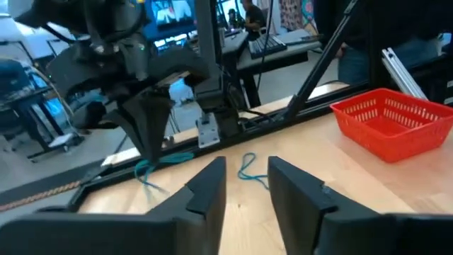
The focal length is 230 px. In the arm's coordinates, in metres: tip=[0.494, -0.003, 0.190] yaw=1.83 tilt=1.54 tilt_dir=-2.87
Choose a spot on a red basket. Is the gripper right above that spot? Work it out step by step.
Red basket: at (395, 123)
Going straight down, the gripper lands: below the image
Gap right in the image ≈ 0.254 m
Gap up in the image ≈ 0.299 m
Image right, in the arm's axes = (cos(yaw), sin(yaw)) = (cos(1.83), sin(1.83)) = (-0.256, 0.967)
Image up, in the arm's axes = (-sin(yaw), cos(yaw)) = (-0.967, -0.256)
Move = gap right × image right + gap up × image up = 0.254 × (-0.256, 0.967) + 0.299 × (-0.967, -0.256) = (-0.354, 0.169) m
Goal = tip + move = (0.494, -0.003) + (-0.354, 0.169) = (0.140, 0.166) m
Length of the move = √((-0.354)² + 0.169²) = 0.392 m
Lined up (within 0.02 m)? 0.392 ≥ 0.02, so no
